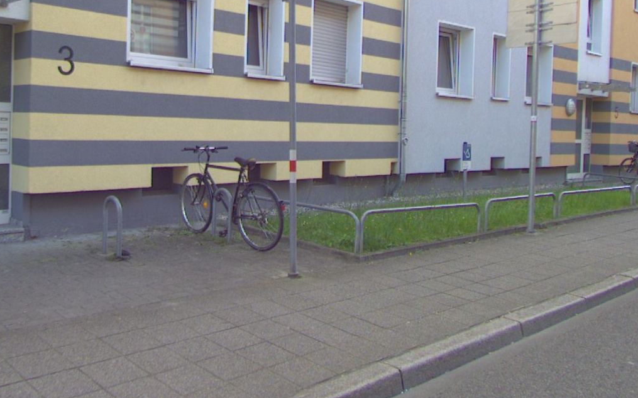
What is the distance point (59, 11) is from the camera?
6200 mm

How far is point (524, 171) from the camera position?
14914 millimetres

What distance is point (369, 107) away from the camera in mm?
10491

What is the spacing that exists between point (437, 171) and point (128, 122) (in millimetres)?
7020

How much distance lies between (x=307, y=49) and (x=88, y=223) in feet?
13.6

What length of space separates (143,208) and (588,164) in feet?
46.1

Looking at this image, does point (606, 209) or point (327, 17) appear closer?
point (327, 17)

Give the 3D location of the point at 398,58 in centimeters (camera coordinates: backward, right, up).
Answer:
(-1099, 135, 237)

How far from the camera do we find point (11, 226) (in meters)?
6.28

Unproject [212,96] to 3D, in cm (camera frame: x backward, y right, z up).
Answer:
(-792, -139, 127)

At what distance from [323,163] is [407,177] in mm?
1955

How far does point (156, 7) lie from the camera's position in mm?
7705

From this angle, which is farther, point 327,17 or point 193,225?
point 327,17

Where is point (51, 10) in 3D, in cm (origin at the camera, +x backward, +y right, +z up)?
(-614, -282, 191)

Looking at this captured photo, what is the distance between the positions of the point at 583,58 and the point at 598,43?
4.76ft

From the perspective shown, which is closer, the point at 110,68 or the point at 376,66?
the point at 110,68

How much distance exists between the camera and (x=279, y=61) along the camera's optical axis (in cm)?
892

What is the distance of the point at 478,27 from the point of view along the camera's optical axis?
12.8 meters

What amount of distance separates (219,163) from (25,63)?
2374 millimetres

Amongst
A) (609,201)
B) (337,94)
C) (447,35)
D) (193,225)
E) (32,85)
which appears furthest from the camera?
(447,35)

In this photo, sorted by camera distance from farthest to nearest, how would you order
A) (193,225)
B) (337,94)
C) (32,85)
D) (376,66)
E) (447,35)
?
(447,35) > (376,66) > (337,94) > (193,225) > (32,85)

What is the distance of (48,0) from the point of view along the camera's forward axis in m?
6.05

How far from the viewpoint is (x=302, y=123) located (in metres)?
9.35
